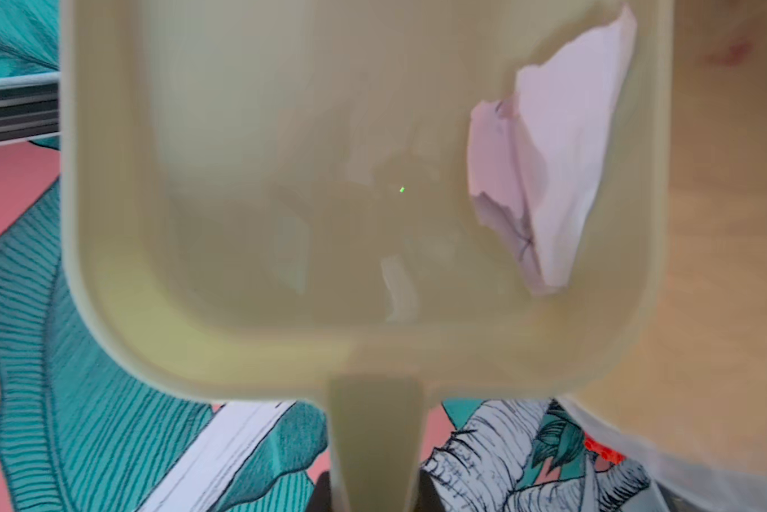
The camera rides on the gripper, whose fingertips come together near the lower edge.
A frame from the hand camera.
The pale dustpan near 256,31, left or right of the fingertips, and how much?
Left by 2.5 centimetres

Along the approach direction, how far must the gripper still advance to reach the pale dustpan near 256,31?
Roughly 3.6 centimetres

